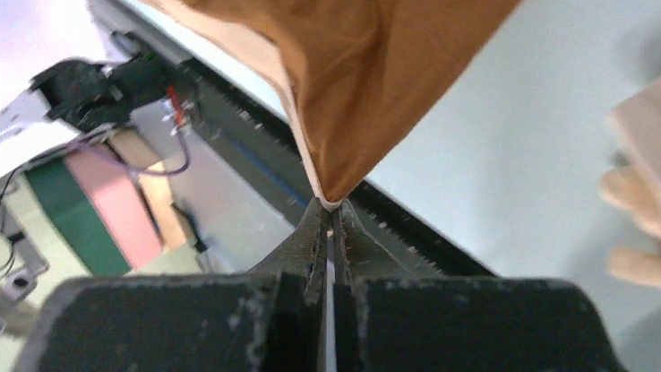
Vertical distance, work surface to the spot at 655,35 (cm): 0.0
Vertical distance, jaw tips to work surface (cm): 11.6
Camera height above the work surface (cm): 19.0
